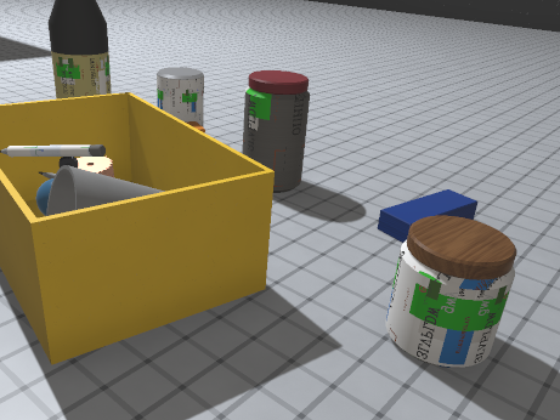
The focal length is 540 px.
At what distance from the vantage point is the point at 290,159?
69.9cm

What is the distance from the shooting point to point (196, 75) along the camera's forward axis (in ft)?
2.721

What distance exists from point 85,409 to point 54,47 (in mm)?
523

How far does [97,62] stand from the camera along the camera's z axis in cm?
72.2

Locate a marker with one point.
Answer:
(55, 151)

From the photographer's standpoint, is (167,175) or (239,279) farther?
(167,175)

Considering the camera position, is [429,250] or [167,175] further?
[167,175]

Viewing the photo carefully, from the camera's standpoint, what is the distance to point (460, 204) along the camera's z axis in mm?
662

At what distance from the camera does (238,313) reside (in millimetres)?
472

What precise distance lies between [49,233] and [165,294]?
0.381 feet

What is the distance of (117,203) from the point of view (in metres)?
0.380

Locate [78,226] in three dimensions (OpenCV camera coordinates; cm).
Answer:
(-13.9, 1.1, 36.6)

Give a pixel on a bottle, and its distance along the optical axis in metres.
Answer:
(78, 28), 0.690 metres

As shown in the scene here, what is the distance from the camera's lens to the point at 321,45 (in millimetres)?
1917

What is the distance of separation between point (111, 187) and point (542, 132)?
0.919 meters

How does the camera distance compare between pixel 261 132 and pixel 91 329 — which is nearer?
pixel 91 329

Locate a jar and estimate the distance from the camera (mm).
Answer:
(450,290), 397 mm

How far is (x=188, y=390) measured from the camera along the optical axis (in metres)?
0.385

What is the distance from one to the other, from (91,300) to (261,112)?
1.158ft

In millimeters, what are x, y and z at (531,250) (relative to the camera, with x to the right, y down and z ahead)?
(285, 46, 626)
